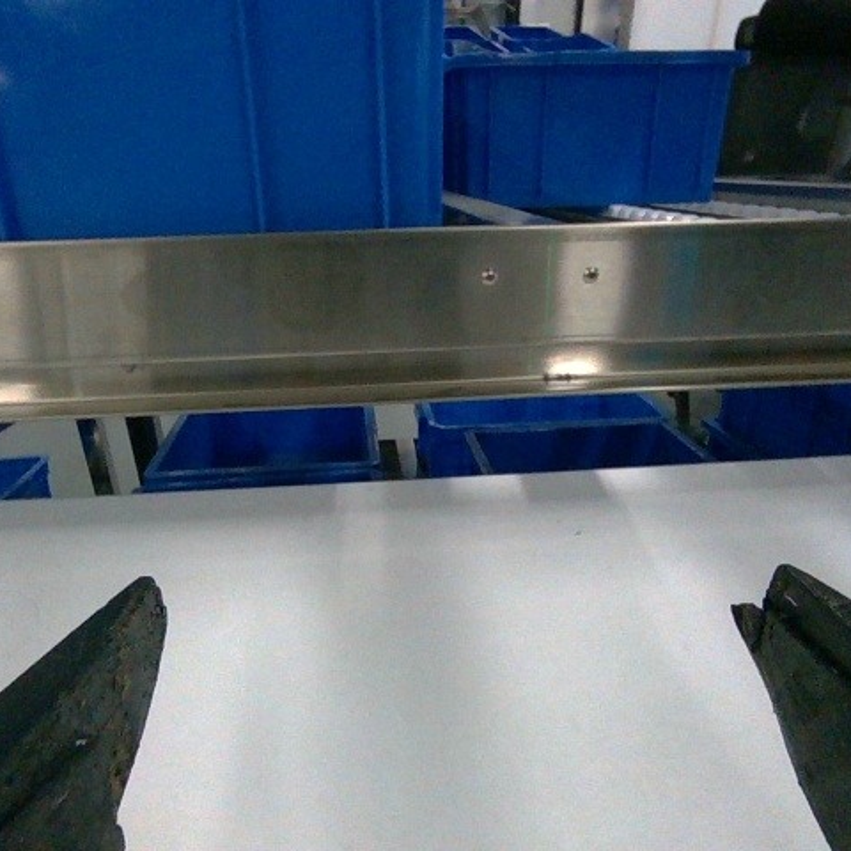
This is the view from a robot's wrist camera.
State the lateral offset of the large deep blue bin @ (137, 114) with respect to the gripper tips. Answer: Left: 14.3 cm
Let me know the depth of the large deep blue bin @ (137, 114). Answer: 36.4 cm
